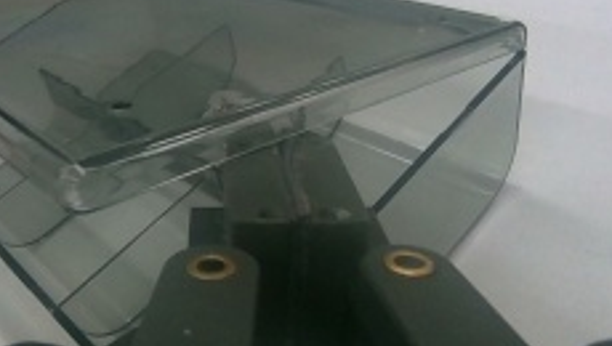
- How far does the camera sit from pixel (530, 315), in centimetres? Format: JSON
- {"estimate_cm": 14.8}
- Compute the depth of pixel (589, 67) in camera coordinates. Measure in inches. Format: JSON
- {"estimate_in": 8.2}
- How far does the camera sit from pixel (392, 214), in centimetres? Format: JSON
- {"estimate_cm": 12.5}
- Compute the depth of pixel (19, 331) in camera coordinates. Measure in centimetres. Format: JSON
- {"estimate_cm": 17.2}
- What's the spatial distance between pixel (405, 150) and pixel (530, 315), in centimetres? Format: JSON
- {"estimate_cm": 6.7}
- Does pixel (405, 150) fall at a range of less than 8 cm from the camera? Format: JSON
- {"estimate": false}
